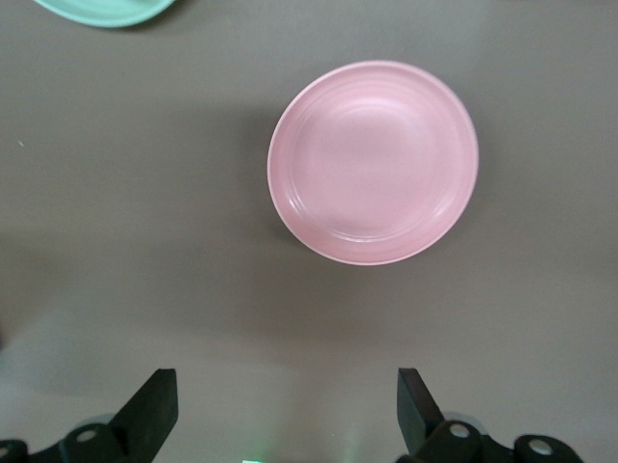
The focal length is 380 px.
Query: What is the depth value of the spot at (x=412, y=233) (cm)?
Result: 39.2
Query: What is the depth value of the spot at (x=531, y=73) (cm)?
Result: 33.5
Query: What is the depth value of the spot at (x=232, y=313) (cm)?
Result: 46.3
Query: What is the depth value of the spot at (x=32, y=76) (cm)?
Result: 35.3
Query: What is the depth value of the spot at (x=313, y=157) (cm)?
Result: 37.3
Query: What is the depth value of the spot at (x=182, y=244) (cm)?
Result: 42.5
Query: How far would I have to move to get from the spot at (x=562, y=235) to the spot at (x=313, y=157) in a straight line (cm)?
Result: 28.1
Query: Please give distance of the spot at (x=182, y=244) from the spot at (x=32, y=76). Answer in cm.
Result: 21.3
